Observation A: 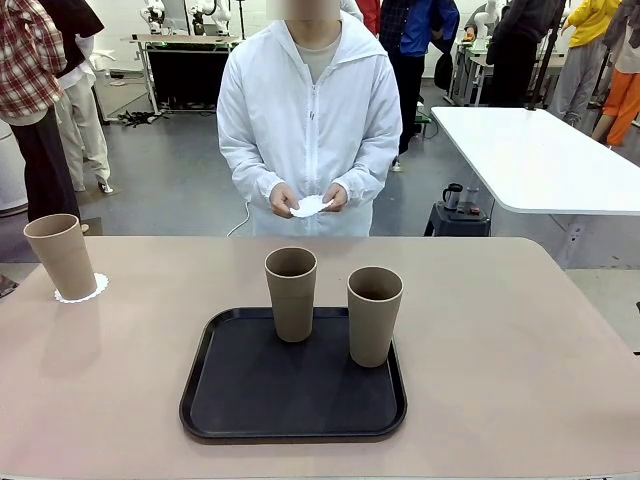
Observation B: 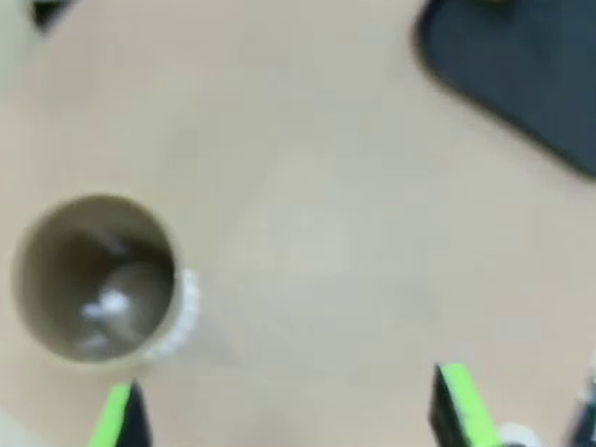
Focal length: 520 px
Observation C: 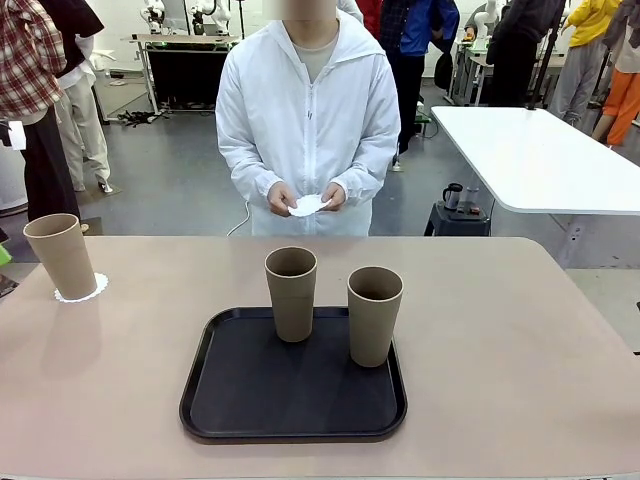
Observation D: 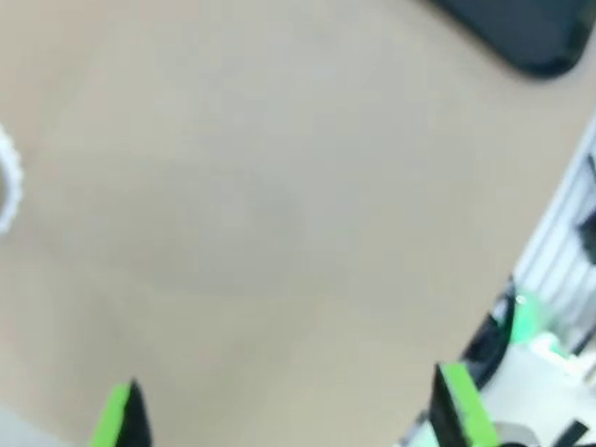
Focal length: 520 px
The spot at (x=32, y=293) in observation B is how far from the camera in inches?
9.5

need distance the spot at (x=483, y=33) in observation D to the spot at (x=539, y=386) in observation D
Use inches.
13.3

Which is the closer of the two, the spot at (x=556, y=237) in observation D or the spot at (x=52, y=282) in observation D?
spot at (x=52, y=282) in observation D

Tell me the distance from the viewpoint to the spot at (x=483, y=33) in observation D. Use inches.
14.2

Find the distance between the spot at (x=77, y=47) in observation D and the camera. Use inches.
12.5

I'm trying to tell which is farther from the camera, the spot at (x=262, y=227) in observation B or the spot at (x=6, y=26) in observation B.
spot at (x=6, y=26) in observation B

